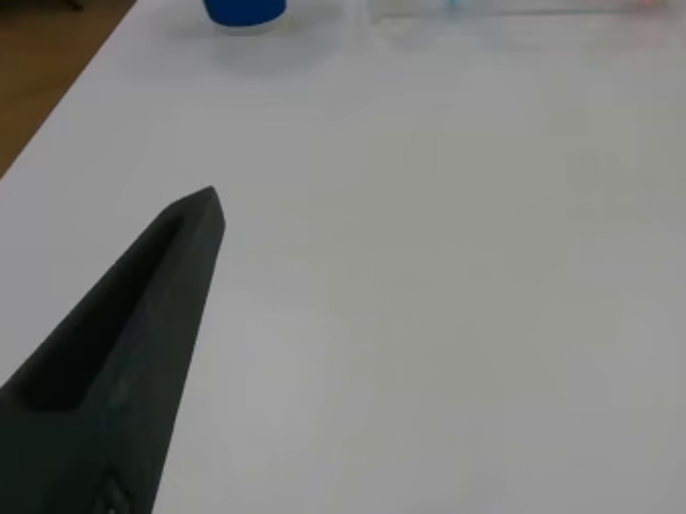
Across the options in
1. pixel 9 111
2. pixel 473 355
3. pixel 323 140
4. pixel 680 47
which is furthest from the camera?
pixel 9 111

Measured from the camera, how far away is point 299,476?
24.2 cm

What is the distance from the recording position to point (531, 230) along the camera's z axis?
1.035 ft

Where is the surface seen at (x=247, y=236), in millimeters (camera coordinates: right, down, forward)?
(-47, -10, 335)

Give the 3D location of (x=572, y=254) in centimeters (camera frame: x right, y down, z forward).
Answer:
(11.0, -0.1, 30.1)

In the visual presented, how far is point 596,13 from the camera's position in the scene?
1.548 feet

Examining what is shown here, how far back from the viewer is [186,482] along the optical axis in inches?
9.70

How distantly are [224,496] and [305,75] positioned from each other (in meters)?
0.288

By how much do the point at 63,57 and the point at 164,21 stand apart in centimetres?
173.2

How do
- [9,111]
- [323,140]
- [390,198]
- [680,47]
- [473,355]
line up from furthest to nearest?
[9,111] > [680,47] > [323,140] > [390,198] > [473,355]

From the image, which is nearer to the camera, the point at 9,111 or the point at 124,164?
the point at 124,164

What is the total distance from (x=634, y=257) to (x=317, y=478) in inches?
6.94

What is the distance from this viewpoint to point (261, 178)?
0.368 metres

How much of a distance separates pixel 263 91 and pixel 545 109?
0.181 meters

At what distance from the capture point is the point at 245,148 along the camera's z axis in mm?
388

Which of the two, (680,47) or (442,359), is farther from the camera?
(680,47)

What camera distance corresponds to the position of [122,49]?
1.601 ft

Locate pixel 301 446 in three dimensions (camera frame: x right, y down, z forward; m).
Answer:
(-0.015, 0.071, 0.250)

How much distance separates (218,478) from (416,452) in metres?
0.072

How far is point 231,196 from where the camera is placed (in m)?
0.358

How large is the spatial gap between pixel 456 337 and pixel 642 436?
0.272ft

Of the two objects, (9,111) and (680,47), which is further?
(9,111)

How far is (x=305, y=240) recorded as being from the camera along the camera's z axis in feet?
1.076
